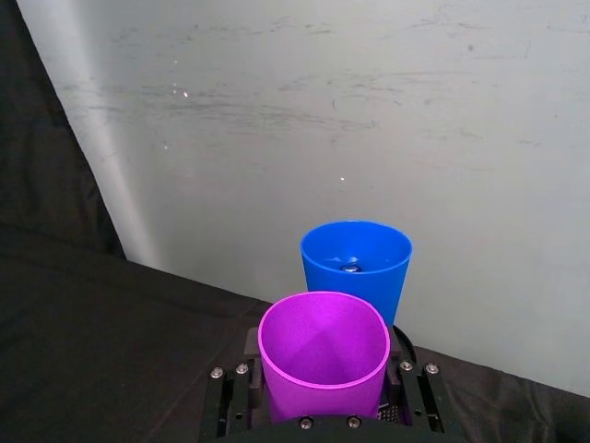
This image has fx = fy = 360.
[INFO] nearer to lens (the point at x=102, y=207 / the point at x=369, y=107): the point at x=369, y=107
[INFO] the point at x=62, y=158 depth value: 76cm
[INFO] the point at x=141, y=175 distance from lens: 87cm
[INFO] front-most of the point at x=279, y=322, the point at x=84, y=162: the point at x=279, y=322
